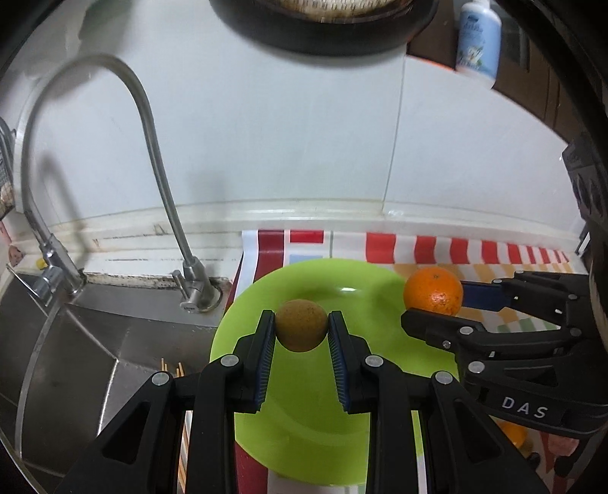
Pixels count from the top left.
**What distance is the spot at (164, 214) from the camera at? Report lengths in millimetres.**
It's about 278 millimetres away.

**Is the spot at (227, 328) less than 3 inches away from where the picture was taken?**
Nope

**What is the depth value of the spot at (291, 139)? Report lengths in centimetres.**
It's 22.7 centimetres away.

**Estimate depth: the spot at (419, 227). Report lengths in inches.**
It's 11.2 inches away.

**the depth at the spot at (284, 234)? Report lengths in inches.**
I'd say 11.1 inches.

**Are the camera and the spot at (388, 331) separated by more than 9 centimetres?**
Yep

